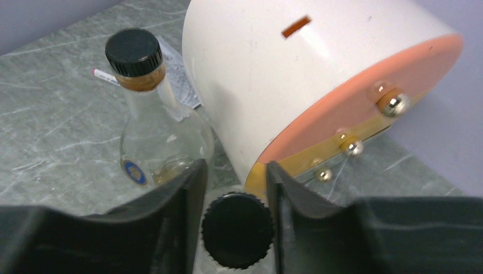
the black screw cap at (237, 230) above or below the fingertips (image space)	below
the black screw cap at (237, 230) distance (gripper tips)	61 millimetres
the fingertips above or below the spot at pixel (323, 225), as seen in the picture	above
